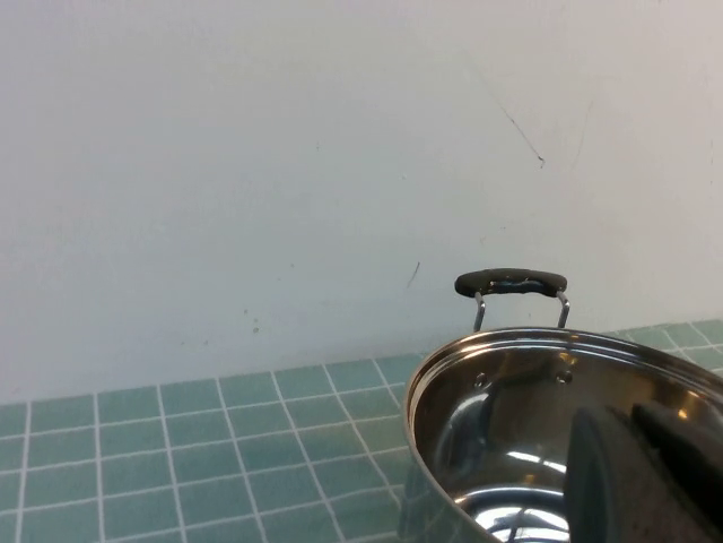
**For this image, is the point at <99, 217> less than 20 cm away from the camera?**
No.

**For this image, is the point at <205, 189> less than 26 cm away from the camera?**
No.

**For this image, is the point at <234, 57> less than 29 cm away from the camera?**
No.

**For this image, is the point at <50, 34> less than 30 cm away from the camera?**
No.

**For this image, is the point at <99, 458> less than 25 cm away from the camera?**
No.

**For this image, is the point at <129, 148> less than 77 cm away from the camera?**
Yes.

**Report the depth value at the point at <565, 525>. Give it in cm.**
About 47.9 cm.

